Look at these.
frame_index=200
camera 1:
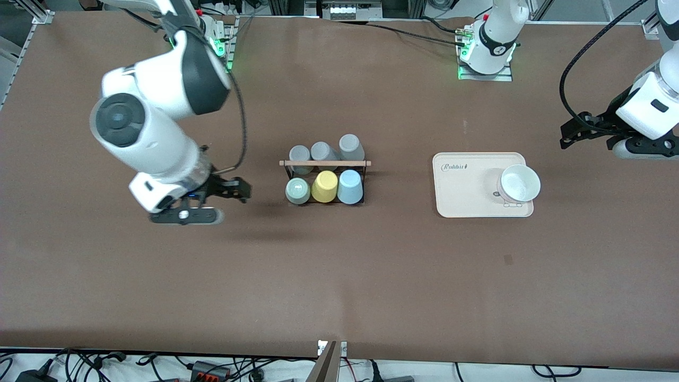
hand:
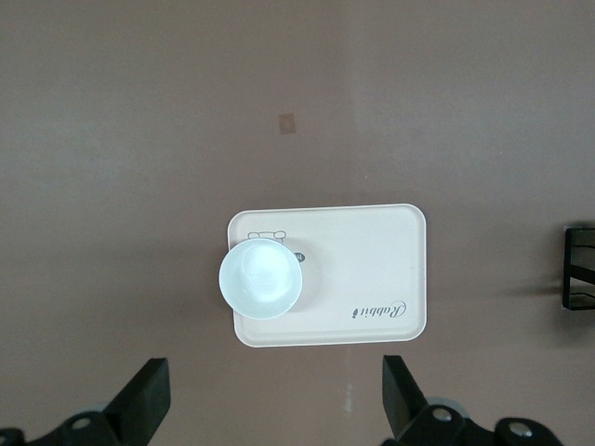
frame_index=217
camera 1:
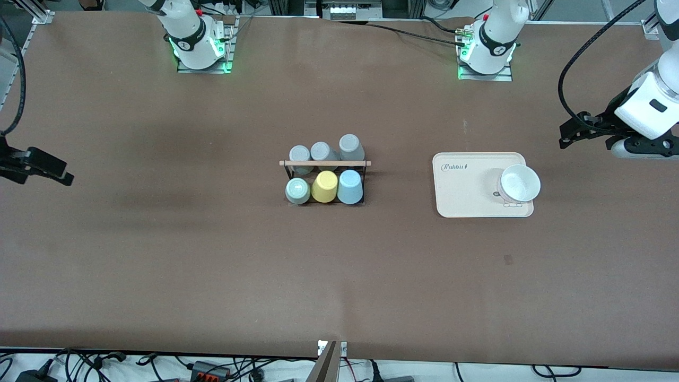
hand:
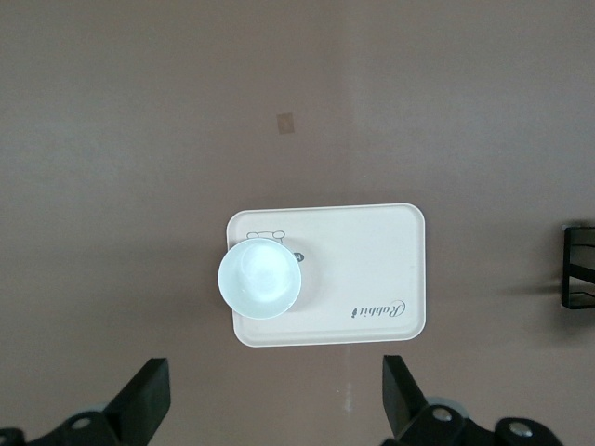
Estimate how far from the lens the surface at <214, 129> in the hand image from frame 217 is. 21.5 in
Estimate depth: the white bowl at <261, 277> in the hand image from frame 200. 21.8 in
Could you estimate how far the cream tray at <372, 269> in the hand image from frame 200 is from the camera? 22.4 in
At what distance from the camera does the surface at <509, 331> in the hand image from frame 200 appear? 22.8 in
